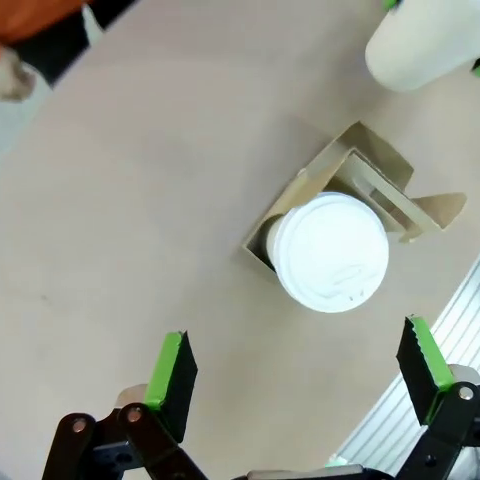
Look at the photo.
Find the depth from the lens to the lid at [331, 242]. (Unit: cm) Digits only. 26.9
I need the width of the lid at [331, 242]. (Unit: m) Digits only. 0.089
